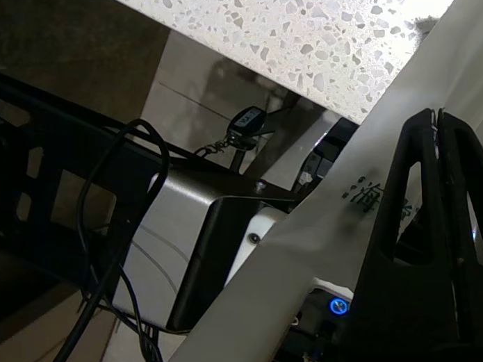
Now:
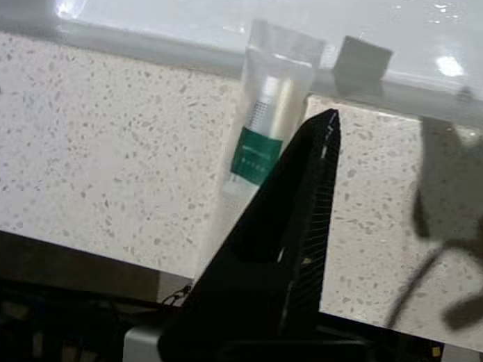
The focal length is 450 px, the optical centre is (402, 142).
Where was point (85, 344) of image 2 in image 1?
[97, 176]
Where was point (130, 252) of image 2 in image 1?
[259, 53]
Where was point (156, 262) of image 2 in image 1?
[298, 79]
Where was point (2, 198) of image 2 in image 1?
out of view
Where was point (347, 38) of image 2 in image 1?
out of view
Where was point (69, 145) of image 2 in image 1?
out of view
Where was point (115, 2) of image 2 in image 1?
out of view
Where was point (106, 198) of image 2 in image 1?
out of view
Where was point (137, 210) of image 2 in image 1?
out of view
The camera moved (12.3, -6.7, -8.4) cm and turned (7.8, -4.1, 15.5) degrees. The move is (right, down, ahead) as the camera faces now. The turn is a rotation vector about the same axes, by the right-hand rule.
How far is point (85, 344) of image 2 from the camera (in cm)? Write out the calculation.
Match in image 1: (97, 176)
Lens distortion: small
Corrected for the turn = (97, 176) rotated by (-7.8, 4.1, -15.5) degrees = (161, 311)
Disparity in x = 161 − 85 = 76 px
Pixels from centre = 161 − 402 = -241 px
Depth = (focal length × move right − pixels from centre × move ahead) / disparity = (450 × 12.3 − (-241) × (-8.4)) / 76 = (5535 − 2024.4) / 76 = 3510.6 / 76 = 46.2 cm
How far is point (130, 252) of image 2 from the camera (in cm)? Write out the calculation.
Match in image 1: (259, 53)
Lens distortion: small
Corrected for the turn = (259, 53) rotated by (-7.8, 4.1, -15.5) degrees = (285, 151)
Disparity in x = 285 − 130 = 155 px
Pixels from centre = 285 − 402 = -117 px
Depth = (focal length × move right − pixels from centre × move ahead) / disparity = (450 × 12.3 − (-117) × (-8.4)) / 155 = (5535 − 982.8) / 155 = 4552.2 / 155 = 29.4 cm
